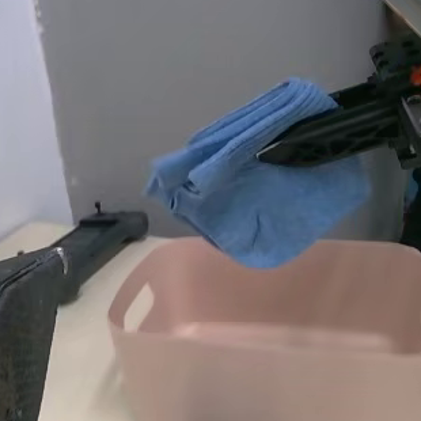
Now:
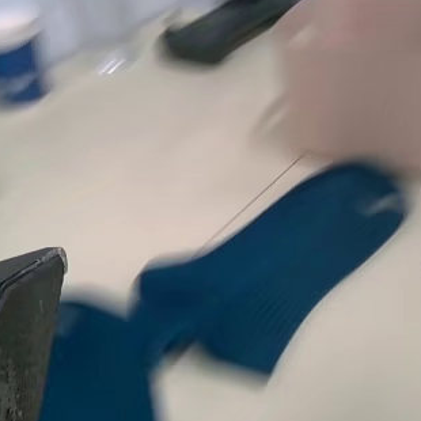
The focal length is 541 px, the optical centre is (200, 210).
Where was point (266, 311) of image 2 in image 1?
out of view
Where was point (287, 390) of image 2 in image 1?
out of view
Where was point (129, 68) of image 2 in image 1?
out of view
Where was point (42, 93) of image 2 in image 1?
out of view
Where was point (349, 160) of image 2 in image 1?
out of view
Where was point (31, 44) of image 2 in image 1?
out of view
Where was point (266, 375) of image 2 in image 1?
out of view
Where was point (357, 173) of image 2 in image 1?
out of view
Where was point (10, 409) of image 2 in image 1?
on the gripper
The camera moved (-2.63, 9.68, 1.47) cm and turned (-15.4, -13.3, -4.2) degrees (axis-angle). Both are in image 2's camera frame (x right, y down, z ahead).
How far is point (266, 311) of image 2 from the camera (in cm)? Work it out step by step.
In image 1: out of view, so can't triangulate
Depth ≈ 28.5 cm
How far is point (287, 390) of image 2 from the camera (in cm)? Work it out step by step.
In image 1: out of view, so can't triangulate
Depth ≈ 25.1 cm
